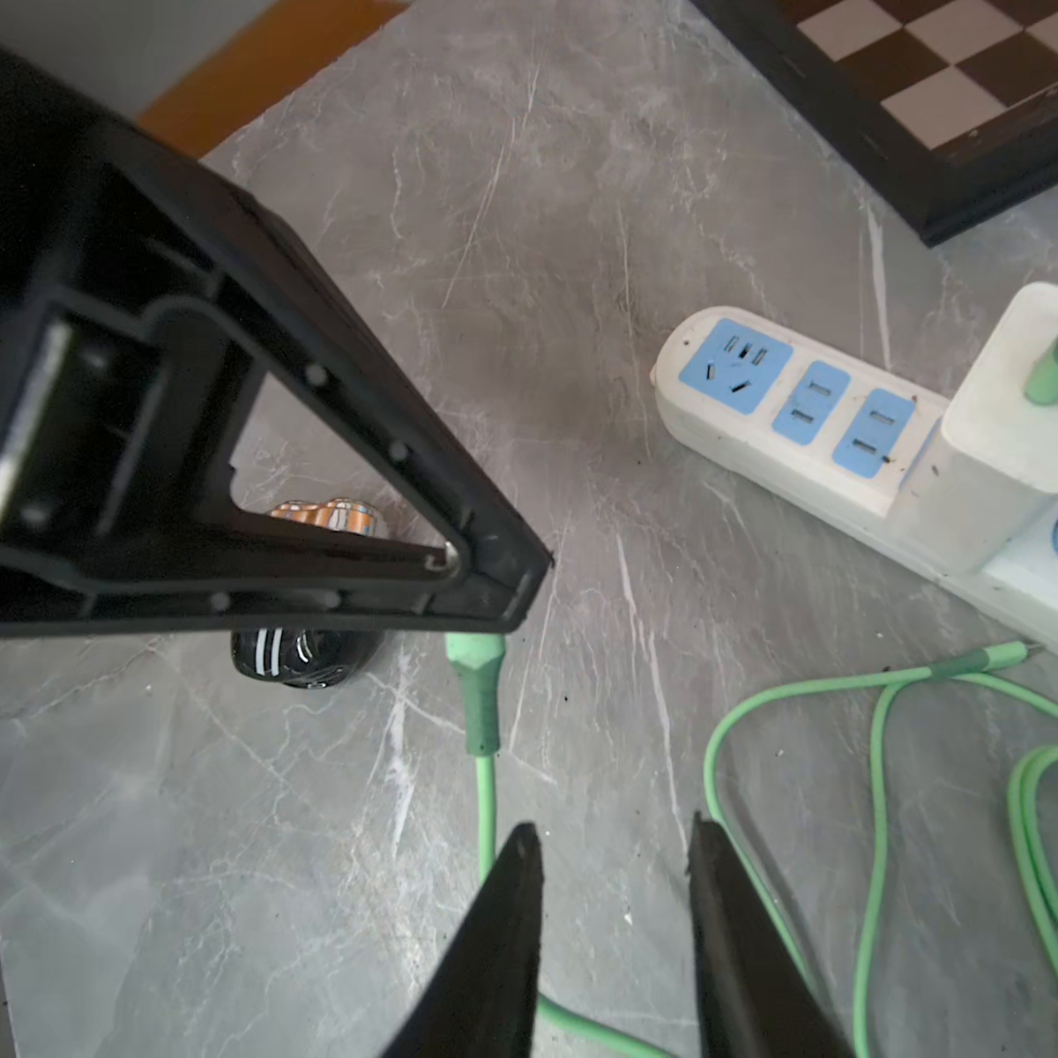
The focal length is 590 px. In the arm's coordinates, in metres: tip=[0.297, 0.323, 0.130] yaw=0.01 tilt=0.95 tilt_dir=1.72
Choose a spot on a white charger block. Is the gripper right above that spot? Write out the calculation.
White charger block: at (1007, 453)
Spot straight below the gripper: (688, 849)
Gap right in the image ≈ 0.087 m
Gap up in the image ≈ 0.078 m
Image right, in the arm's axes = (cos(yaw), sin(yaw)) = (cos(0.01), sin(0.01)) = (1.000, 0.010)
Image up, in the arm's axes = (-sin(yaw), cos(yaw)) = (-0.010, 1.000)
Move = gap right × image right + gap up × image up = 0.087 × (1.000, 0.010) + 0.078 × (-0.010, 1.000) = (0.086, 0.079) m
Goal = tip + move = (0.297, 0.323) + (0.086, 0.079) = (0.383, 0.402) m
Length of the move = √(0.086² + 0.079²) = 0.117 m
Lined up (within 0.02 m)? 0.117 ≥ 0.02, so no
